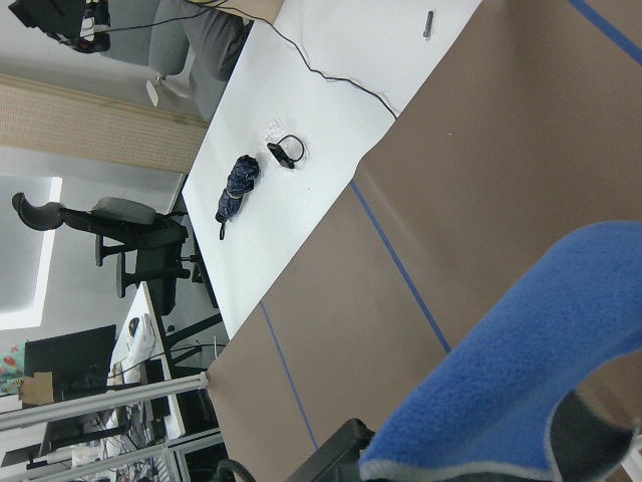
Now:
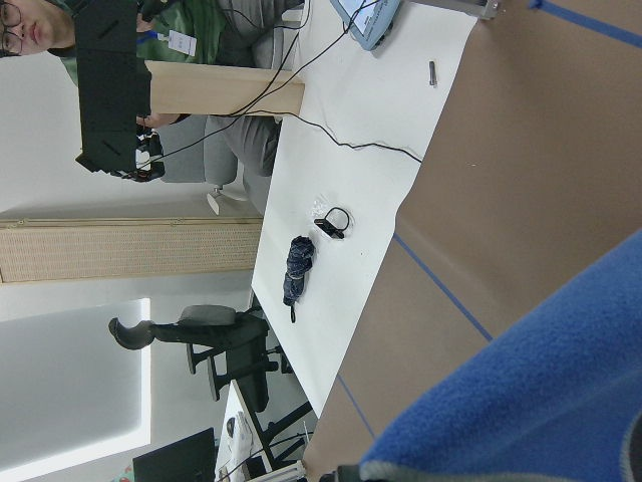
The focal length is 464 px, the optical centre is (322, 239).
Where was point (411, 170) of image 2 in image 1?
[383, 120]
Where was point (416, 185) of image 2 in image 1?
[387, 138]
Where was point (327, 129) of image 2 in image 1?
[301, 49]
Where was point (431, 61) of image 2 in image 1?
[431, 11]
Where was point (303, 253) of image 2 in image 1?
[247, 174]
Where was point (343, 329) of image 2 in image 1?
[273, 258]
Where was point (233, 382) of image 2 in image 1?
[143, 283]
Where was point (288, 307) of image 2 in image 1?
[218, 224]
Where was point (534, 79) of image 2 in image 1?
[534, 66]
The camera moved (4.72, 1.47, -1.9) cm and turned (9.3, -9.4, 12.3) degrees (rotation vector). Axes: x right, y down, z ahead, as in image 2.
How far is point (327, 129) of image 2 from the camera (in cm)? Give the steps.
In image 1: (301, 49)
Lens distortion: small
With the camera's turn undone = (301, 49) rotated by (-9.3, 9.4, -12.3) degrees = (346, 132)
Shift in x = 346 - 327 = 19 px
Pixels from centre = 346 - 322 = 24 px
Depth = (focal length * move right - pixels from centre * move ahead) / shift = (464 * 4.72 - 24 * (-1.9)) / 19 = (2190.08 - (-45.6)) / 19 = 2235.68 / 19 = 117.7 cm
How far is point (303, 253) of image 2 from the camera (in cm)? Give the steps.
In image 1: (247, 174)
Lens distortion: small
With the camera's turn undone = (247, 174) rotated by (-9.3, 9.4, -12.3) degrees = (320, 259)
Shift in x = 320 - 303 = 17 px
Pixels from centre = 320 - 322 = -2 px
Depth = (focal length * move right - pixels from centre * move ahead) / shift = (464 * 4.72 - (-2) * (-1.9)) / 17 = (2190.08 - 3.8) / 17 = 2186.28 / 17 = 128.6 cm
